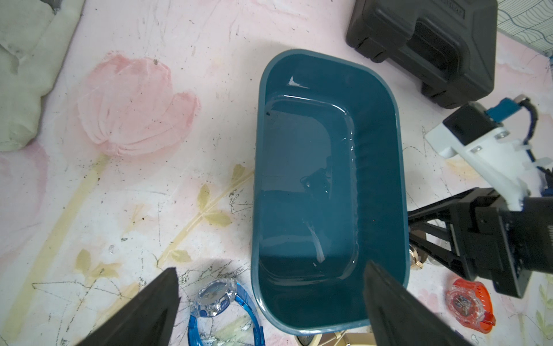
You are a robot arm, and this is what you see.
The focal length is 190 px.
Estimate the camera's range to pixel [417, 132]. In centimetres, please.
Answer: 32.0 cm
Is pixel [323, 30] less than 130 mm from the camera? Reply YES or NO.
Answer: NO
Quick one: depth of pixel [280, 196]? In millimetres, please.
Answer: 233 mm
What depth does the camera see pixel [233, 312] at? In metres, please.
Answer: 0.206 m
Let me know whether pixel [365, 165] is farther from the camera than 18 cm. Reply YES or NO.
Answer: YES
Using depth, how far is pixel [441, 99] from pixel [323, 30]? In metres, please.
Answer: 0.222 m
